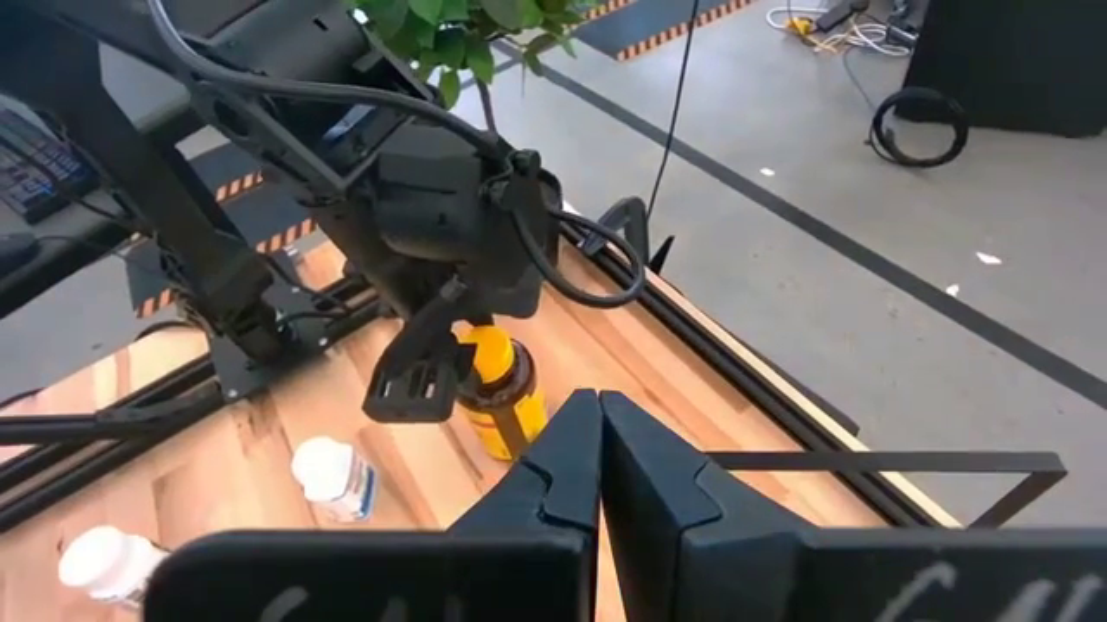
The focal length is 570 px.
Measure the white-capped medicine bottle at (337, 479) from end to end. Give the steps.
Real size ≈ 7.0 cm
Edge pixels: (296, 479), (374, 479)
Size in pixels = 374 - 296 = 78 px
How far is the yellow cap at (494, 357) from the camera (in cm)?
44.6
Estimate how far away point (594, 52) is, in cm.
275.8
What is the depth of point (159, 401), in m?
0.62
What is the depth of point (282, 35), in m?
0.24
